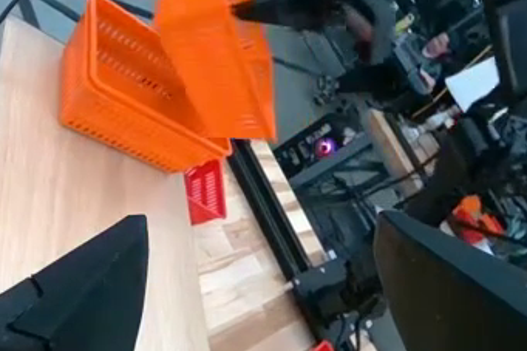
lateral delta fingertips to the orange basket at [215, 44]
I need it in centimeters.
1.1 cm to the left
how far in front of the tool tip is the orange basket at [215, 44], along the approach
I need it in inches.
Roughly 11.8 in
